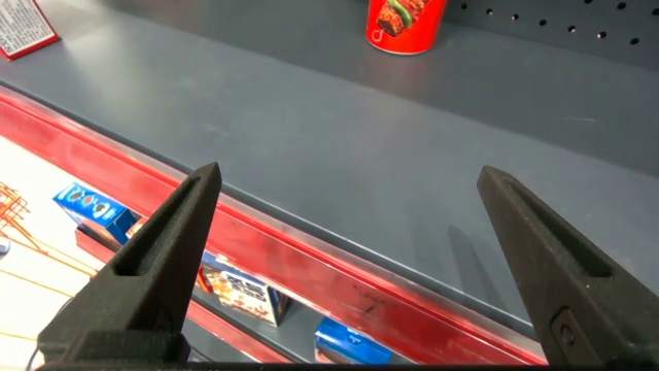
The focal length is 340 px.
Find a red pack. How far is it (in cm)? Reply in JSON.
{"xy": [28, 34], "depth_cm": 25.5}
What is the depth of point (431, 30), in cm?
24.9
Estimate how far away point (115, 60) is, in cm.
25.4
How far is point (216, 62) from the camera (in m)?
0.25
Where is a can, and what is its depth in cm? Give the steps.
Pixel: (404, 21)
Endpoints: (367, 27), (438, 27)
Apparent size = 438 − 367 = 71 px
Actual size ≈ 5.3 cm
Depth = focal length × actual size ÷ apparent size = 340 × 5.3 ÷ 71 = 25.4 cm
